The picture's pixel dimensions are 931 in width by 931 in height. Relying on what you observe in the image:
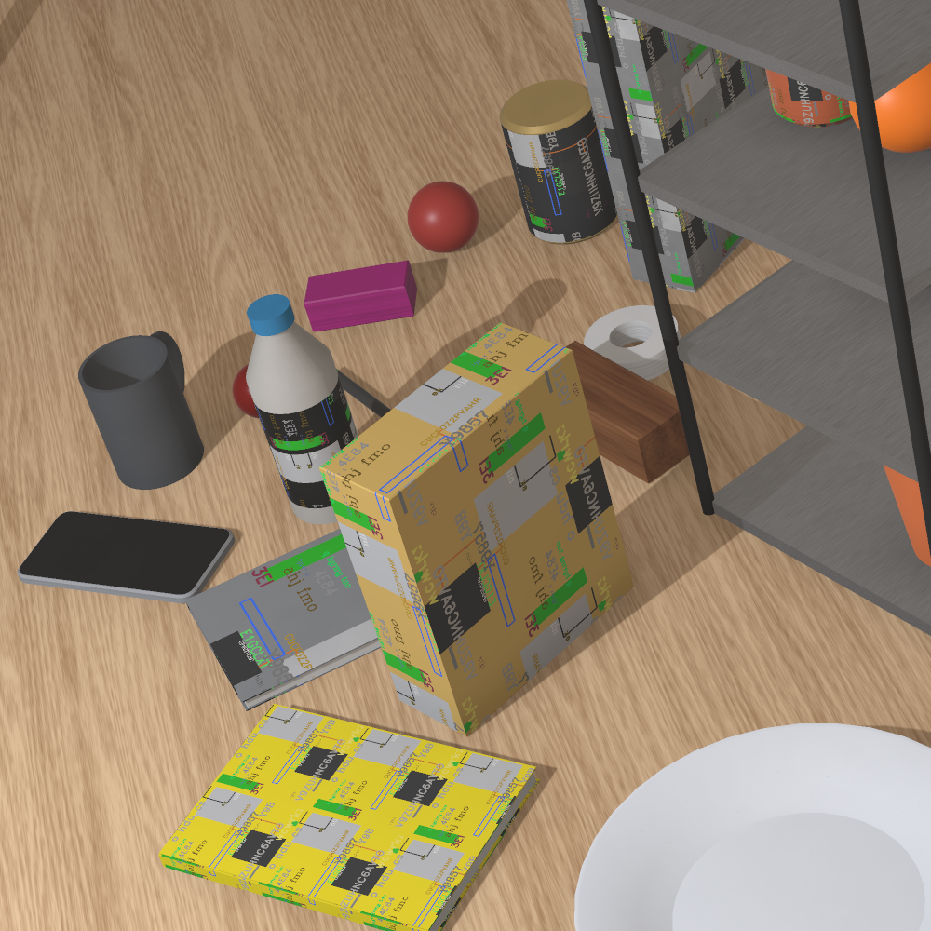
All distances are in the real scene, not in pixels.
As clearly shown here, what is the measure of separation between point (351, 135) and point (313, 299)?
28.7cm

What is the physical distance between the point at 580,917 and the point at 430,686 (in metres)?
0.218

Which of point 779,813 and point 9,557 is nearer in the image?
point 779,813

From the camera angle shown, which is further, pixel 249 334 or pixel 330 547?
pixel 249 334

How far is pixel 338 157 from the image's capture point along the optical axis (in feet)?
7.287

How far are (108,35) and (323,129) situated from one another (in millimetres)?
346

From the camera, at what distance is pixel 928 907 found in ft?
4.702

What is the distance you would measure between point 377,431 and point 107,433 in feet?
1.265

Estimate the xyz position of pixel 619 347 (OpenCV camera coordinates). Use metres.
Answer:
(0.112, -0.085, 1.881)

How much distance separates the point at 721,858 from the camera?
4.912 feet

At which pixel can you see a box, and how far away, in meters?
(480, 526), 1.576 meters

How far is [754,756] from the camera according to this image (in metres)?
1.533

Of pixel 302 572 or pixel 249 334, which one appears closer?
pixel 302 572

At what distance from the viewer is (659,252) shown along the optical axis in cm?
193.8

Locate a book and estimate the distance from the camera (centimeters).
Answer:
[351, 820], 158.1 centimeters

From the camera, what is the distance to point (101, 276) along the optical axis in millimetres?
2162

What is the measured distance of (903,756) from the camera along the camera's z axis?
1503 mm

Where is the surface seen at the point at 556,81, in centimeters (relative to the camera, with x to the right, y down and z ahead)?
(7.0, -29.8, 201.4)

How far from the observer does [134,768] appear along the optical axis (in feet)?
5.515
